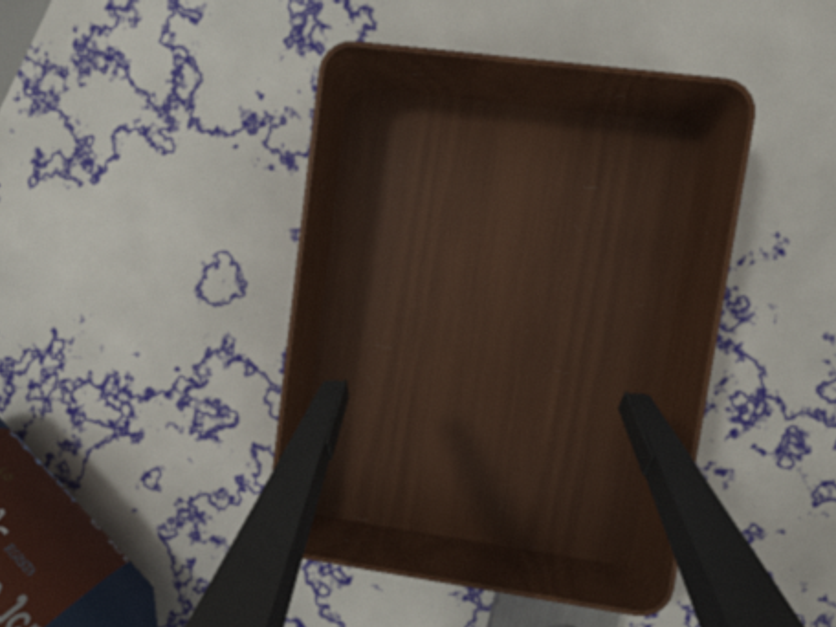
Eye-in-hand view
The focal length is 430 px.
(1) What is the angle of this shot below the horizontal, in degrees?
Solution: 84
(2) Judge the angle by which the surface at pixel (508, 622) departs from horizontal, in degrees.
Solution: 0
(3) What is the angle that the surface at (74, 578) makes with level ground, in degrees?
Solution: 74
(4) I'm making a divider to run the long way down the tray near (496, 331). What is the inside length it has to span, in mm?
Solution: 208
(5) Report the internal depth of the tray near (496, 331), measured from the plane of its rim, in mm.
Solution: 32
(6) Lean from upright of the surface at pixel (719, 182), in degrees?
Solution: 0
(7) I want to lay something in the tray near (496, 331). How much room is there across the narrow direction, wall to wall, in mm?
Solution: 164
